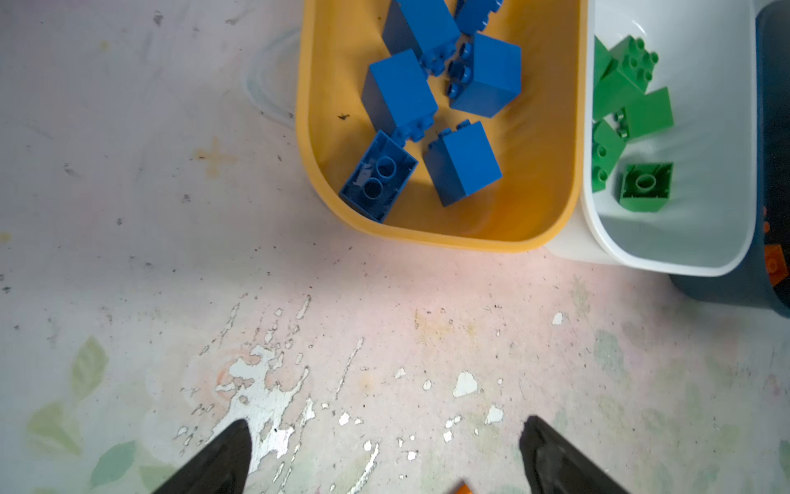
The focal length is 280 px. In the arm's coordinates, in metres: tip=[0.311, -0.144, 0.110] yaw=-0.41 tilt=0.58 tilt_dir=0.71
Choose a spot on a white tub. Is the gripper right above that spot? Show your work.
White tub: pixel (692, 239)
Spot straight below the gripper: (341, 354)
Error right in the picture ≈ 0.281 m
Error up in the picture ≈ 0.079 m
Picture right, in the arm's axes = (cos(yaw), sin(yaw)) = (cos(-0.41), sin(-0.41)) = (0.917, -0.399)
Picture up, in the arm's axes = (-sin(yaw), cos(yaw)) = (0.399, 0.917)
Move = error right * picture right + error up * picture up = 0.281 * (0.917, -0.399) + 0.079 * (0.399, 0.917) = (0.289, -0.040) m
Goal = tip + move = (0.311, -0.144) + (0.289, -0.040) = (0.600, -0.184) m
Length of the move = sqrt(0.289^2 + (-0.040)^2) = 0.292 m
Lined up (within 0.02 m)? 0.292 >= 0.02, so no
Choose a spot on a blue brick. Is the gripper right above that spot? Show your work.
Blue brick: pixel (486, 66)
Spot straight below the gripper: (341, 354)
Error right in the picture ≈ 0.093 m
Error up in the picture ≈ 0.183 m
Picture right, in the arm's axes = (cos(yaw), sin(yaw)) = (cos(-0.41), sin(-0.41)) = (0.917, -0.399)
Picture up, in the arm's axes = (-sin(yaw), cos(yaw)) = (0.399, 0.917)
Move = error right * picture right + error up * picture up = 0.093 * (0.917, -0.399) + 0.183 * (0.399, 0.917) = (0.158, 0.131) m
Goal = tip + move = (0.311, -0.144) + (0.158, 0.131) = (0.469, -0.013) m
Length of the move = sqrt(0.158^2 + 0.131^2) = 0.205 m
Lined up (within 0.02 m)? 0.205 >= 0.02, so no
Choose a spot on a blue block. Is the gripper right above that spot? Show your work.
Blue block: pixel (459, 158)
Spot straight below the gripper: (341, 354)
Error right in the picture ≈ 0.071 m
Error up in the picture ≈ 0.121 m
Picture right, in the arm's axes = (cos(yaw), sin(yaw)) = (cos(-0.41), sin(-0.41)) = (0.917, -0.399)
Picture up, in the arm's axes = (-sin(yaw), cos(yaw)) = (0.399, 0.917)
Move = error right * picture right + error up * picture up = 0.071 * (0.917, -0.399) + 0.121 * (0.399, 0.917) = (0.113, 0.083) m
Goal = tip + move = (0.311, -0.144) + (0.113, 0.083) = (0.424, -0.061) m
Length of the move = sqrt(0.113^2 + 0.083^2) = 0.140 m
Lined up (within 0.02 m)? 0.140 >= 0.02, so no
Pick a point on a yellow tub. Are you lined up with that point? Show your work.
Yellow tub: pixel (516, 213)
Spot straight below the gripper: (341, 354)
Error right in the picture ≈ 0.119 m
Error up in the picture ≈ 0.091 m
Picture right, in the arm's axes = (cos(yaw), sin(yaw)) = (cos(-0.41), sin(-0.41)) = (0.917, -0.399)
Picture up, in the arm's axes = (-sin(yaw), cos(yaw)) = (0.399, 0.917)
Move = error right * picture right + error up * picture up = 0.119 * (0.917, -0.399) + 0.091 * (0.399, 0.917) = (0.145, 0.036) m
Goal = tip + move = (0.311, -0.144) + (0.145, 0.036) = (0.456, -0.108) m
Length of the move = sqrt(0.145^2 + 0.036^2) = 0.149 m
Lined up (within 0.02 m)? 0.149 >= 0.02, so no
